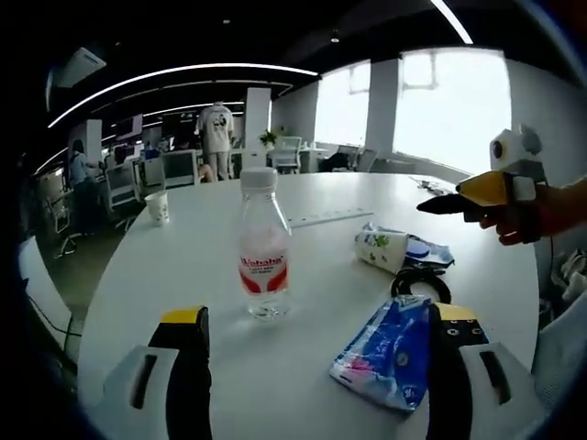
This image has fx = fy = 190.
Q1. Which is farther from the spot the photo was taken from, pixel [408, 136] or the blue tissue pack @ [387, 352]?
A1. pixel [408, 136]

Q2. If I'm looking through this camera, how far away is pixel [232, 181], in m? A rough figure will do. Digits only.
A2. 0.9

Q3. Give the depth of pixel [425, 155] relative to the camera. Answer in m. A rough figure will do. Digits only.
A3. 2.2

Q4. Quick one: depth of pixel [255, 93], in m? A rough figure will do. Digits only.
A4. 4.4

